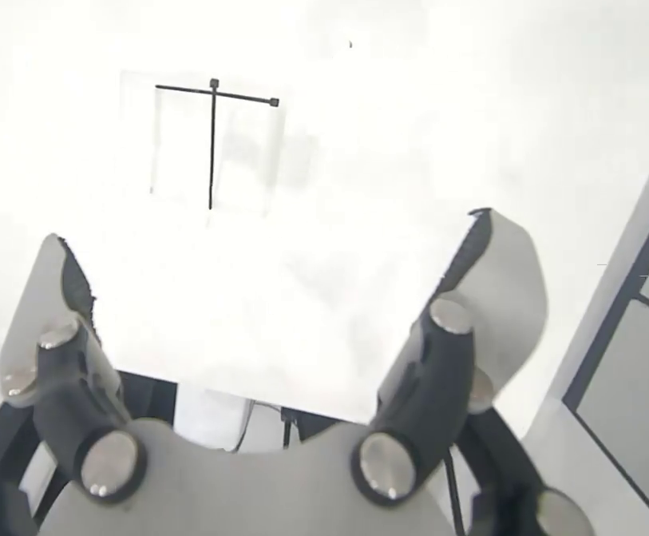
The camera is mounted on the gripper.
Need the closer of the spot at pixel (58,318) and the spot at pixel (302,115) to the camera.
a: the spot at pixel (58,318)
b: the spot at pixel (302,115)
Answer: a
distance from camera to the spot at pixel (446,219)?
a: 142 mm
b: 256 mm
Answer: b
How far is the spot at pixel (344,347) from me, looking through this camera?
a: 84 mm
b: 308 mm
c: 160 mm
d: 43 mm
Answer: b
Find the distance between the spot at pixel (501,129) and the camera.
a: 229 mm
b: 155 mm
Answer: a
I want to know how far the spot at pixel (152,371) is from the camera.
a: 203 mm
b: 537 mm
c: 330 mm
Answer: c
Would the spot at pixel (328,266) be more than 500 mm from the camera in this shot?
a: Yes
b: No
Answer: b
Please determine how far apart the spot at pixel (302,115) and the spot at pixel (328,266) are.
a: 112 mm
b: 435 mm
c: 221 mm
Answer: a
